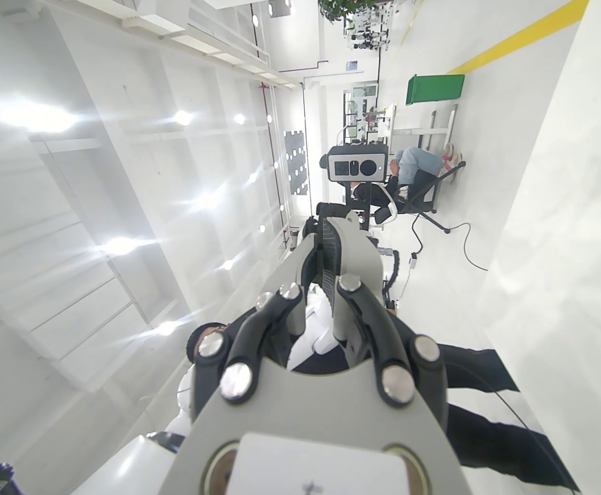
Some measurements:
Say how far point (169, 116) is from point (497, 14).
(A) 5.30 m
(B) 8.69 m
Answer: (A) 5.30 m
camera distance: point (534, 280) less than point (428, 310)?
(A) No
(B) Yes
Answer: (B) Yes
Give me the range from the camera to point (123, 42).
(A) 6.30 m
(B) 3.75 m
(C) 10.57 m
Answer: (B) 3.75 m
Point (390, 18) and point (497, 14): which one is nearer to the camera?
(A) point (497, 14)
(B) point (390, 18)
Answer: (A) point (497, 14)
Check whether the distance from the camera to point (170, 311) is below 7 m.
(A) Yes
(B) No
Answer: (A) Yes
